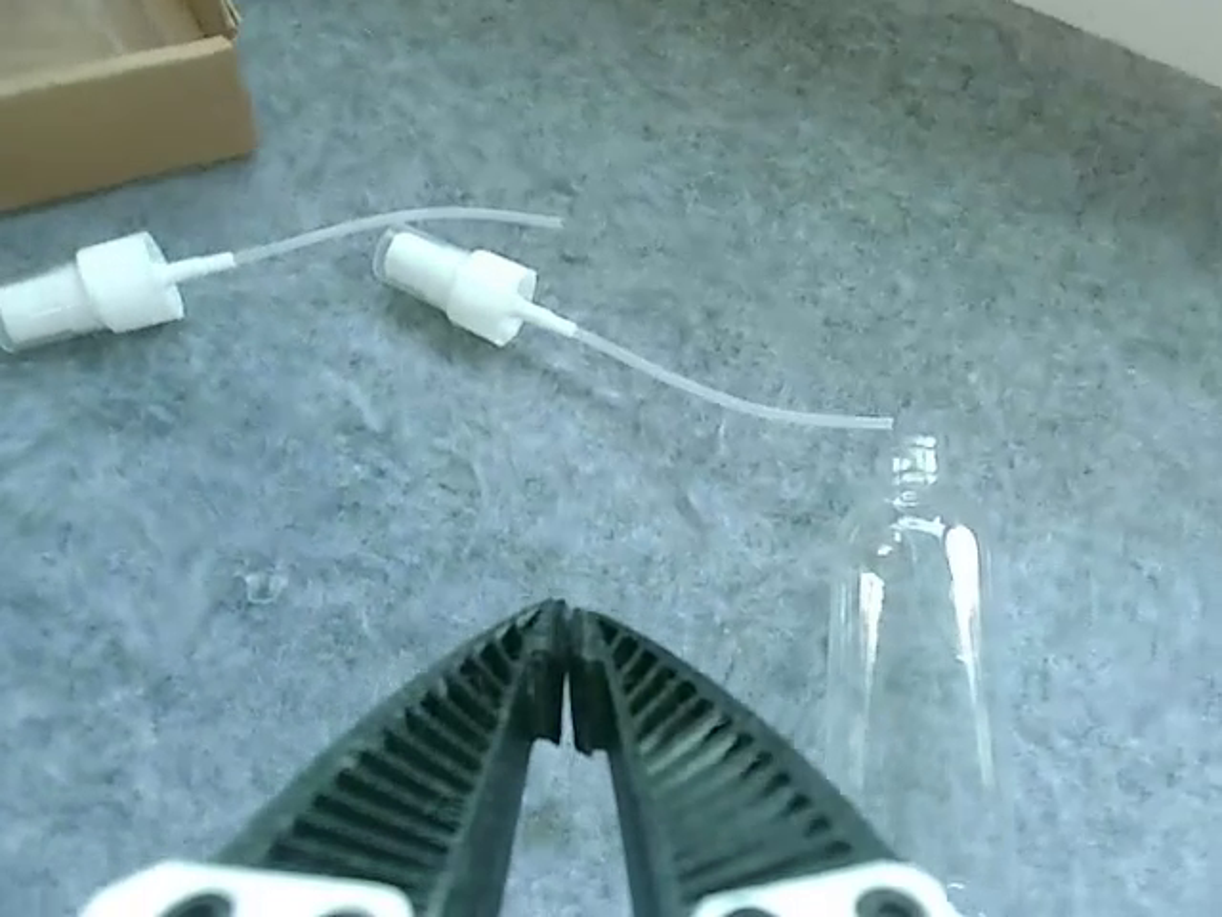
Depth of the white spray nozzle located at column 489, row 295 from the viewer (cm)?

23.2 centimetres

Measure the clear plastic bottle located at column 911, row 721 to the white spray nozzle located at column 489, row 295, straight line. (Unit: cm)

15.9 centimetres

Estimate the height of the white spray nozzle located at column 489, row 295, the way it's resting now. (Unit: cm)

2.0 centimetres

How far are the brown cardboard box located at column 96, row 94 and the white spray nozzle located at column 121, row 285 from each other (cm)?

4.8 centimetres

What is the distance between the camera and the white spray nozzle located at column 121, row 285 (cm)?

21.4 centimetres

